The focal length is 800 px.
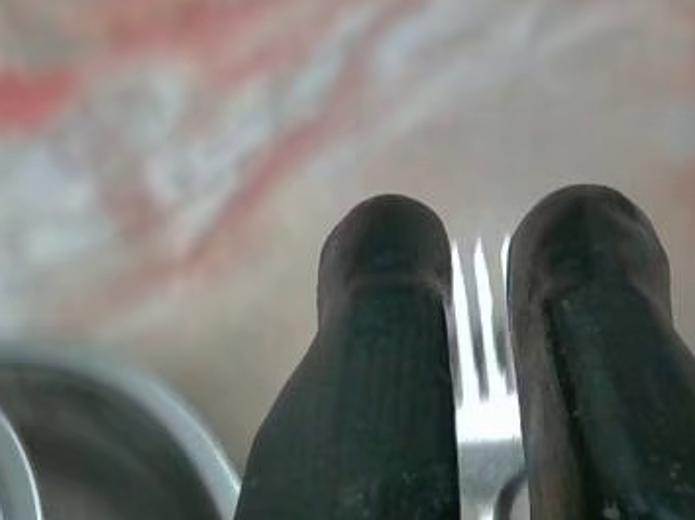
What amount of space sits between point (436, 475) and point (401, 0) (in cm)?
25.3

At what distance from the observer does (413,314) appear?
7.5 centimetres

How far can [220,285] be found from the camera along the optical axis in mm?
225

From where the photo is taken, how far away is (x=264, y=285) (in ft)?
0.72

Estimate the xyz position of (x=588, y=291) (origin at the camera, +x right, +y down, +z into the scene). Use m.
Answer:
(0.023, 0.003, 0.075)

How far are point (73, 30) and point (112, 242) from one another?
152mm

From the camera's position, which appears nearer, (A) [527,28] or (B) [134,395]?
(B) [134,395]

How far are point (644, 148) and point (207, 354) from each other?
128 millimetres

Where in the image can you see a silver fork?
[478, 393]

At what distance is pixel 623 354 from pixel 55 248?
0.23 meters

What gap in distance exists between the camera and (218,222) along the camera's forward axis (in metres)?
0.24

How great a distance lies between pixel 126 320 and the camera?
229 mm

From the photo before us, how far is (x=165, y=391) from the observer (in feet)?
0.54

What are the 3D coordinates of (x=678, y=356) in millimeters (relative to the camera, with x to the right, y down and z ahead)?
(29, 8, 67)

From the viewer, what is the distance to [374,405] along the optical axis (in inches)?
2.54

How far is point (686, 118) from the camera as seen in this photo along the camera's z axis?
8.15 inches

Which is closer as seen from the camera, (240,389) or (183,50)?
(240,389)

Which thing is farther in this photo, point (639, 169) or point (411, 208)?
point (639, 169)
